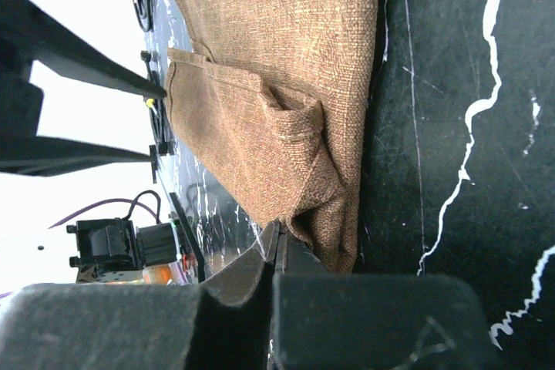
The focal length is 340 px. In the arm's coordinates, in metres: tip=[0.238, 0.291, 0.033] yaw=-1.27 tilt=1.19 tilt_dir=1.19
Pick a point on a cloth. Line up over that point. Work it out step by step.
Cloth: pixel (268, 88)
Where the gripper would land: (316, 220)
Error right in the picture ≈ -0.020 m
Error up in the picture ≈ 0.061 m
Picture right, in the arm's axes = (cos(yaw), sin(yaw)) = (cos(-1.27), sin(-1.27)) = (0.296, -0.955)
Picture up, in the arm's axes = (-sin(yaw), cos(yaw)) = (0.955, 0.296)
Move = error right * picture right + error up * picture up = -0.020 * (0.296, -0.955) + 0.061 * (0.955, 0.296) = (0.052, 0.037) m
New position = tip + move = (0.238, 0.291) + (0.052, 0.037) = (0.290, 0.328) m
Length of the move = sqrt(0.052^2 + 0.037^2) = 0.064 m
Already lined up (within 0.02 m)? 0.064 >= 0.02, so no
